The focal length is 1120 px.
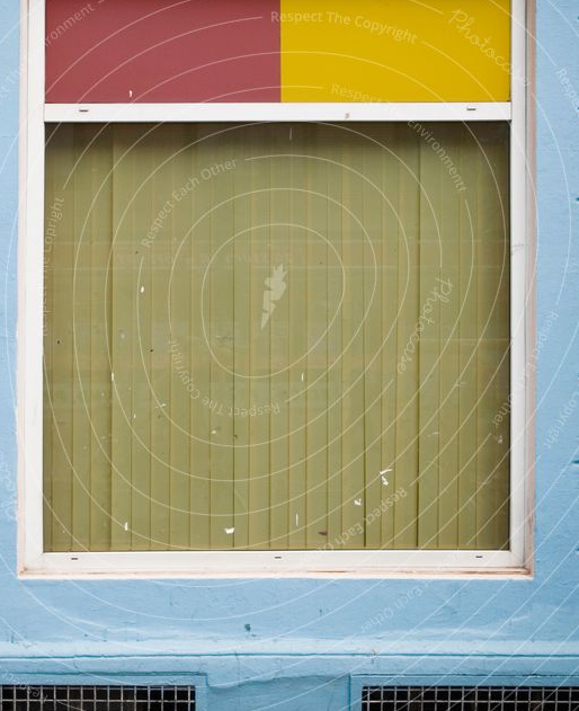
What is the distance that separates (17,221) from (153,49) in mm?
873

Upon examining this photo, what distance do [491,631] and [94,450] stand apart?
172cm

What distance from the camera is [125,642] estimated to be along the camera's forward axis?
14.2 ft

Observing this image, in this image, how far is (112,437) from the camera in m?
4.50

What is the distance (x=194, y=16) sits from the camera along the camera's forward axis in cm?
441

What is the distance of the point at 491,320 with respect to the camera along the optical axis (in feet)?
14.8

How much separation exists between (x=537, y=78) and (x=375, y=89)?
63 centimetres

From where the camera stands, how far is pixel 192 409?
450 cm

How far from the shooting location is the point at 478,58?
4.45 m

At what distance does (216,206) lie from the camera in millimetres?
4482

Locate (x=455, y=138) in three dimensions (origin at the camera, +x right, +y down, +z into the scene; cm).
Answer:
(67, -88, 449)

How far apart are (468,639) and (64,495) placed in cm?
169

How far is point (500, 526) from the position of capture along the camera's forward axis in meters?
4.54

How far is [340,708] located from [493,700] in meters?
0.59

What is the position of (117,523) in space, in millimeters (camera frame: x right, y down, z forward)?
(-692, 675, 4497)

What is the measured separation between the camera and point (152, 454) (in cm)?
451

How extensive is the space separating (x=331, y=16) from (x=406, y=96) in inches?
17.2

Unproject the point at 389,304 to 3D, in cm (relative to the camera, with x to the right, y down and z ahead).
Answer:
(40, -21, 451)
